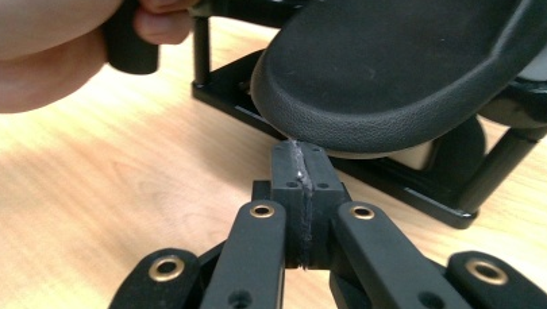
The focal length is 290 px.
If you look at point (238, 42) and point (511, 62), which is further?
point (238, 42)

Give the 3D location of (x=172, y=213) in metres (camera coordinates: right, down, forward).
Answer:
(-0.066, 0.039, 0.190)

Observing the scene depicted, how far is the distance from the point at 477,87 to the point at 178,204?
6.95 inches

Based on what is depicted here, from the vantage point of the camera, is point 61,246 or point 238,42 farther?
point 238,42

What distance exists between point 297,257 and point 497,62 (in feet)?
0.369

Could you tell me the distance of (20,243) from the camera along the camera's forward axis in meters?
0.163

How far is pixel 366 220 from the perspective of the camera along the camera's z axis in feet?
0.229

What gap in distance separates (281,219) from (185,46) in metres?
0.365

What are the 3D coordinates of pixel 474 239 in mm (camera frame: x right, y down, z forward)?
(139, 59, 203)

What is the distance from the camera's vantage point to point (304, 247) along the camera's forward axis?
8.3 cm

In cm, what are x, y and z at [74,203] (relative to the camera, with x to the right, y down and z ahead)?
(-12.9, 3.2, 18.7)

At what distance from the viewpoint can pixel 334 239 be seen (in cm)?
7.7

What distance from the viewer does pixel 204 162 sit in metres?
0.228

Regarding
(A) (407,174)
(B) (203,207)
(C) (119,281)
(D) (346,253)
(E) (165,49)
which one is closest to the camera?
(D) (346,253)

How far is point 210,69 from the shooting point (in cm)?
28.3

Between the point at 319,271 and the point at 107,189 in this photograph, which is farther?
the point at 107,189

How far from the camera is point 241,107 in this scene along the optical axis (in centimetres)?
26.9

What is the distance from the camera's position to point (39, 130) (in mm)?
232

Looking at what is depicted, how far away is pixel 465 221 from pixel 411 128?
0.400 ft

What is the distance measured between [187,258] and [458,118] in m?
0.120

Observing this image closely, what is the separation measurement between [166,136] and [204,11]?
103mm

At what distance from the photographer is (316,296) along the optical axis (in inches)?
6.37

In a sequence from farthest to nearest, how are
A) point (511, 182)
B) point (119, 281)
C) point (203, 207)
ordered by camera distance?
point (511, 182)
point (203, 207)
point (119, 281)
